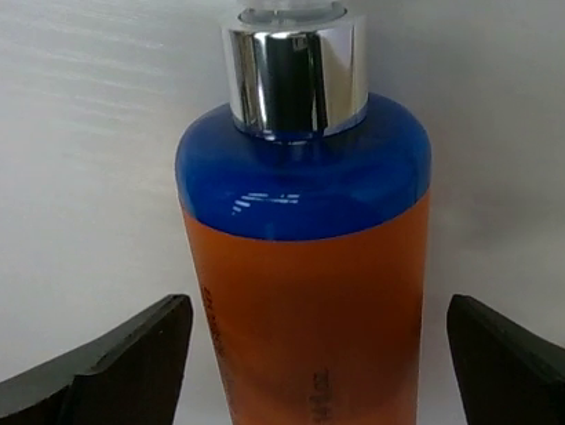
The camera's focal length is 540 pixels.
farther from camera: point (32,273) than the orange blue-capped bottle near (303,353)?
yes
does point (441,138) exceed 200 mm in distance from the camera
no
How long would a straight line from the orange blue-capped bottle near (303,353) to point (171,122) be?
about 71 mm
Using depth, how far is point (317,198) from point (441,138)?
about 62 mm
I'm wondering how far point (32,273) is from point (465,322).
about 132 mm
What is the distance between the camera and point (465,322)?
about 128 mm
In this picture, how far from the camera is point (317,198)?
about 94 mm
